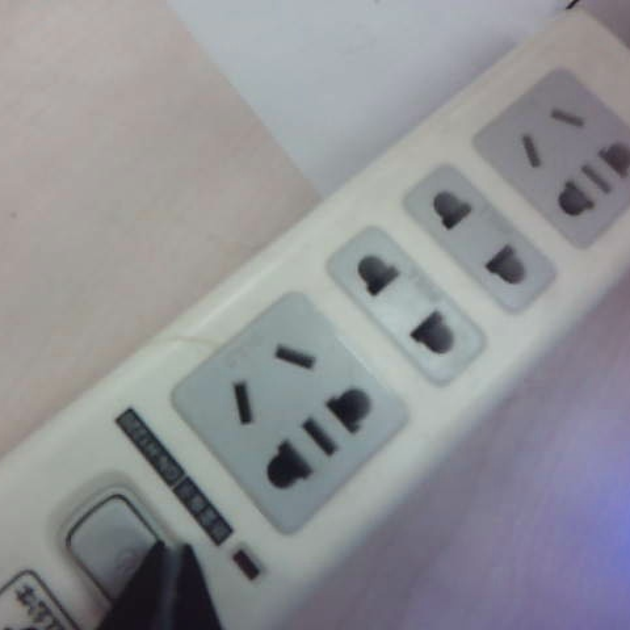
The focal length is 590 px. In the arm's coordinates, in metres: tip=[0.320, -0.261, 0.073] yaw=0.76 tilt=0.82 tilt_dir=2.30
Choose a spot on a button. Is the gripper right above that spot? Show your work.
Button: at (112, 538)
Going straight down, the gripper lands at: (174, 551)
Offset right in the picture ≈ -0.011 m
Offset up in the picture ≈ 0.002 m
Picture right, in the arm's axes = (cos(yaw), sin(yaw)) = (cos(0.76), sin(0.76)) = (0.725, 0.689)
Picture up, in the arm's axes = (-sin(yaw), cos(yaw)) = (-0.689, 0.725)
Move = offset right × picture right + offset up × picture up = -0.011 × (0.725, 0.689) + 0.002 × (-0.689, 0.725) = (-0.009, -0.006) m
Target = tip + move = (0.320, -0.261) + (-0.009, -0.006) = (0.311, -0.267) m
Length of the move = √((-0.009)² + (-0.006)²) = 0.011 m
Lined up (within 0.02 m)? 0.011 < 0.02, so yes
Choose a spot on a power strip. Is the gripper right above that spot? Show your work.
Power strip: at (259, 439)
Going straight down, the gripper lands at: (174, 551)
Offset right in the picture ≈ 0.015 m
Offset up in the picture ≈ 0.020 m
Picture right, in the arm's axes = (cos(yaw), sin(yaw)) = (cos(0.76), sin(0.76)) = (0.725, 0.689)
Picture up, in the arm's axes = (-sin(yaw), cos(yaw)) = (-0.689, 0.725)
Move = offset right × picture right + offset up × picture up = 0.015 × (0.725, 0.689) + 0.020 × (-0.689, 0.725) = (-0.003, 0.025) m
Target = tip + move = (0.320, -0.261) + (-0.003, 0.025) = (0.317, -0.236) m
Length of the move = √((-0.003)² + 0.025²) = 0.025 m
Lined up (within 0.02 m)? 0.025 ≥ 0.02, so no
